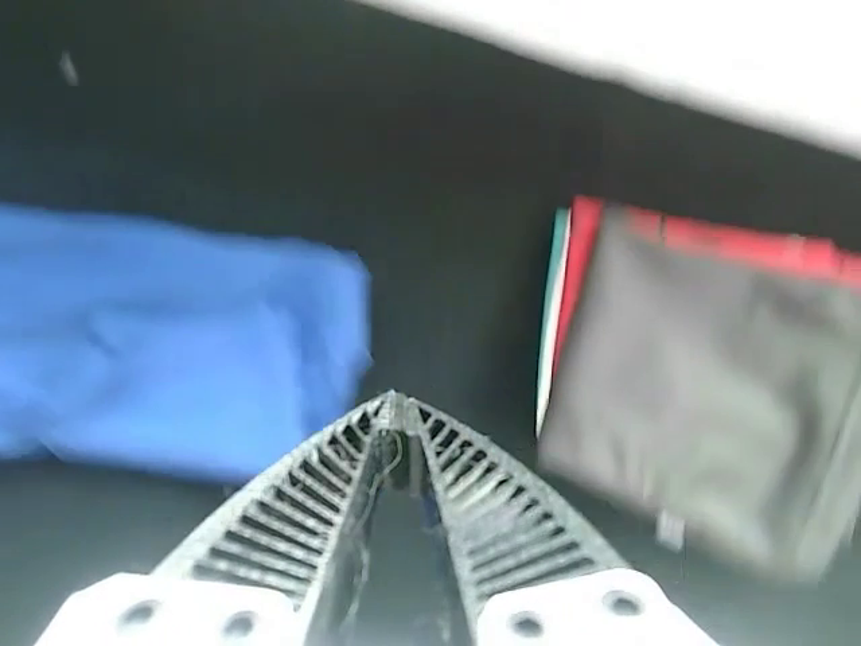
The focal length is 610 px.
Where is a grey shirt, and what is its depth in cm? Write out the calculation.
Location: (713, 364)
Endpoints: (679, 517), (762, 271)
Span in the image = √((762 - 679)² + (517 - 271)²) = 260 px
Actual span ≈ 15.2 cm
Distance = focal length × actual span / span in the image = 610 × 15.2 / 260 = 35.7 cm
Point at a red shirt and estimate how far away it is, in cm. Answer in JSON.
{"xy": [727, 240], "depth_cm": 36.5}
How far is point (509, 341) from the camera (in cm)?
38.2
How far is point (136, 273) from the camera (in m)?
0.366
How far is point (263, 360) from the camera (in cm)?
35.8
